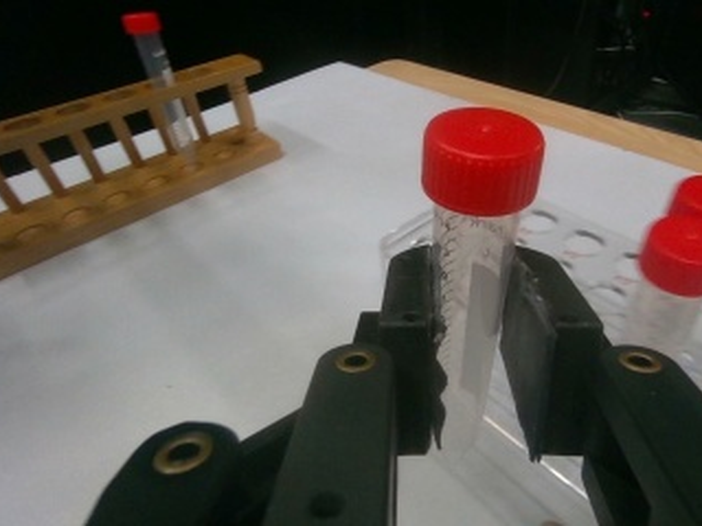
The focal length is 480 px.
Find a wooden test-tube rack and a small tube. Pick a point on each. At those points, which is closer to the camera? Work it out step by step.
Wooden test-tube rack: at (12, 239), depth ≈ 33.2 cm
Small tube: at (483, 143), depth ≈ 6.5 cm
Comparison: 6.5 < 33.2
Closer: small tube
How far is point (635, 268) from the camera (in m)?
0.20
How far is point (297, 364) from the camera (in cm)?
25.5
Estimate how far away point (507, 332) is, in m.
0.09
